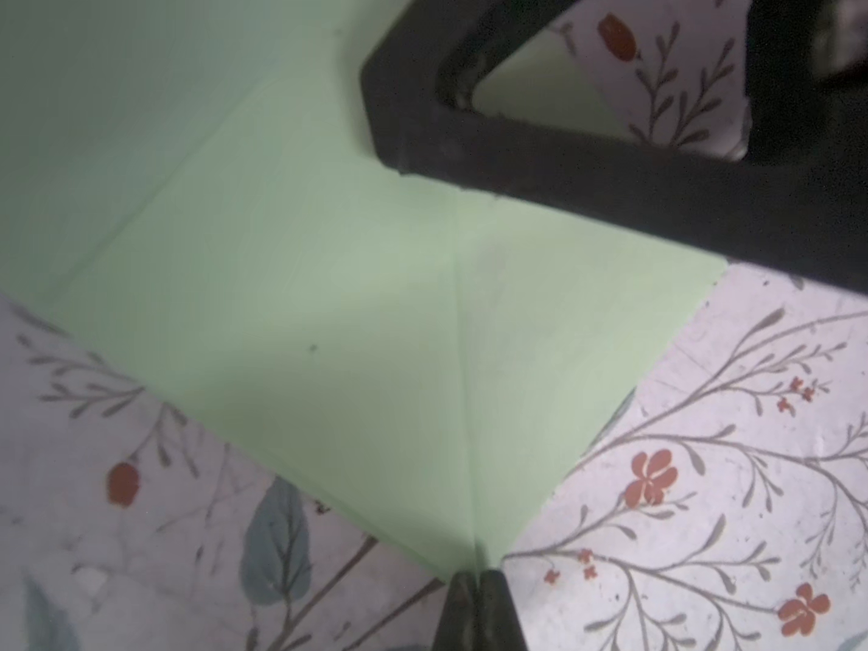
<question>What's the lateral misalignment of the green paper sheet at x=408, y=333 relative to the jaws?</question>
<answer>14 millimetres to the left</answer>
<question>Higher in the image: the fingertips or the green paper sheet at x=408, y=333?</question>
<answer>the green paper sheet at x=408, y=333</answer>
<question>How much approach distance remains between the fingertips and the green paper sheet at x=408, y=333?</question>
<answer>17 millimetres</answer>
